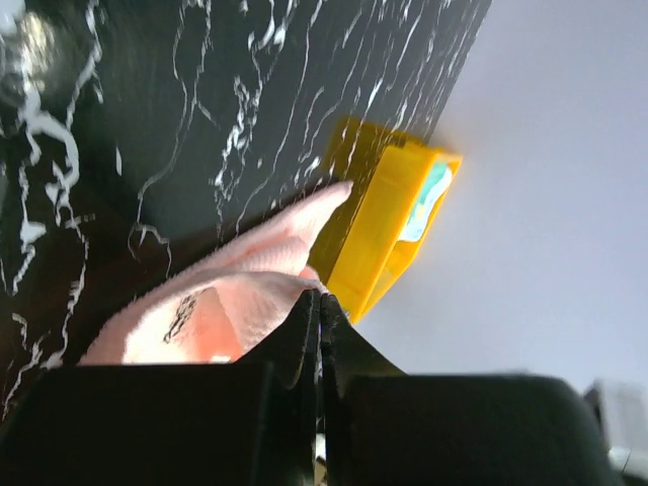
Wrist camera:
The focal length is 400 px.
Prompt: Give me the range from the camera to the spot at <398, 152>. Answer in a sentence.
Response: The distance between the lens and the spot at <398, 152> is 18.6in.

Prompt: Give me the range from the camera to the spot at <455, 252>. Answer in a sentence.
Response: The distance between the lens and the spot at <455, 252> is 32.3in.

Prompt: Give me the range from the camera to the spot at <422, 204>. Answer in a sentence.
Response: The distance between the lens and the spot at <422, 204> is 27.6in.

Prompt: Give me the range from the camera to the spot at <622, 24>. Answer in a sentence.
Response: The distance between the lens and the spot at <622, 24> is 25.0in.

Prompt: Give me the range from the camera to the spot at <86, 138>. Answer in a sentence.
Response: The distance between the lens and the spot at <86, 138> is 5.4in.

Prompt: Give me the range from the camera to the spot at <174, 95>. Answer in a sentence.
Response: The distance between the lens and the spot at <174, 95> is 6.4in.

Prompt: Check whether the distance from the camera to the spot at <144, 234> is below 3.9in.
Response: no

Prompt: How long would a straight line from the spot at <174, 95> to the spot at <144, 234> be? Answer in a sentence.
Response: Measured point to point, the spot at <174, 95> and the spot at <144, 234> are 2.6in apart.

